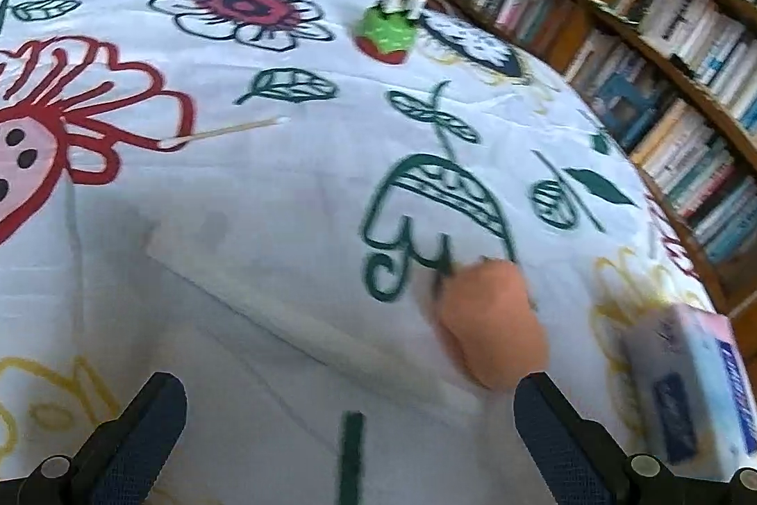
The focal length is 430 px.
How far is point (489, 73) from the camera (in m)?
0.381
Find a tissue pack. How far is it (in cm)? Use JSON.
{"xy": [691, 385], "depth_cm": 16.1}
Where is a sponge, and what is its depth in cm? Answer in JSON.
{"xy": [493, 322], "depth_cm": 15.3}
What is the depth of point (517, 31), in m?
1.193
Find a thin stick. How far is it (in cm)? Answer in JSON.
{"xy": [226, 130], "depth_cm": 19.7}
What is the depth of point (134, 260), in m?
0.143
